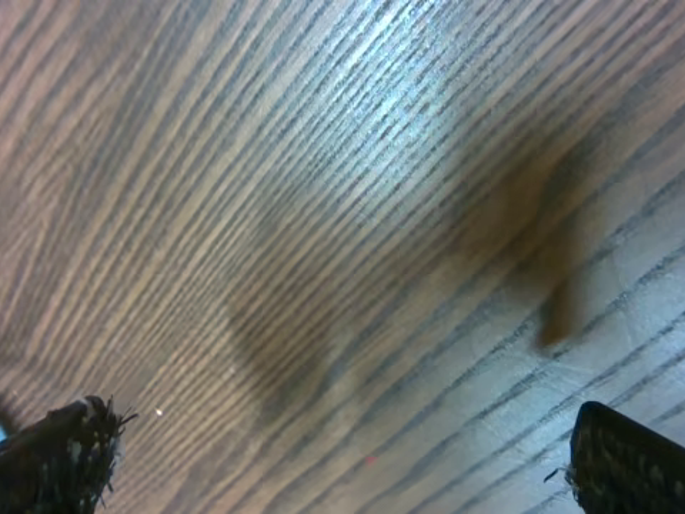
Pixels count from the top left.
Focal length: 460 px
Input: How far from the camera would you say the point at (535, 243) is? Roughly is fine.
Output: about 11 centimetres
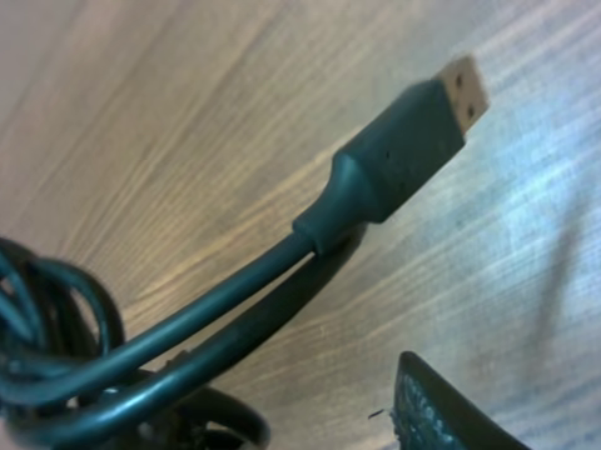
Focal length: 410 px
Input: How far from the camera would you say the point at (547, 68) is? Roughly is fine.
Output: about 19 centimetres
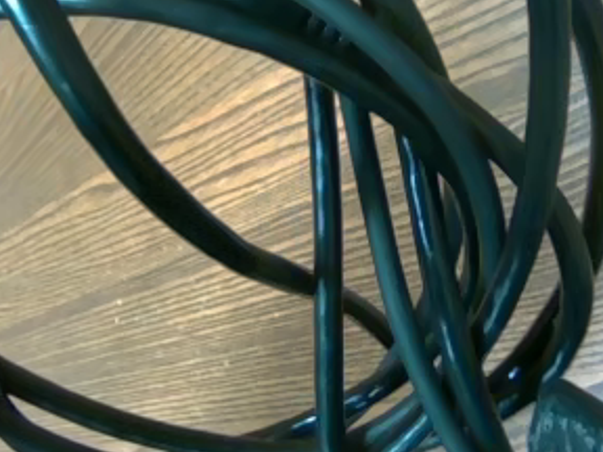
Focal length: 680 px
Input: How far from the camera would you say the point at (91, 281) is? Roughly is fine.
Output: about 43 centimetres
